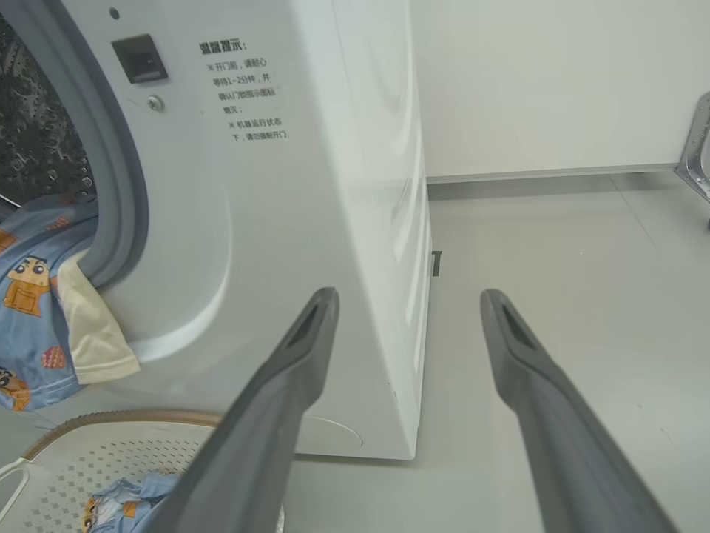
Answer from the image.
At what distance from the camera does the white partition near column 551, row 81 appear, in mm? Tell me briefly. Looks like 644 mm.
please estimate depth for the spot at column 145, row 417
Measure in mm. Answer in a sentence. I'd say 405 mm.
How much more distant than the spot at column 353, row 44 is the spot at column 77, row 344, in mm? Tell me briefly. Roughly 96 mm.
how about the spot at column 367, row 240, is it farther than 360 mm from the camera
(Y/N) N.
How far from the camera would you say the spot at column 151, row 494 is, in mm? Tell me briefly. Roughly 438 mm from the viewpoint.
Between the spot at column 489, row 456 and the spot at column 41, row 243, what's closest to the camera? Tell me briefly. The spot at column 41, row 243.
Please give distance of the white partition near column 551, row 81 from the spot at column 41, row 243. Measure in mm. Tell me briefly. approx 784 mm
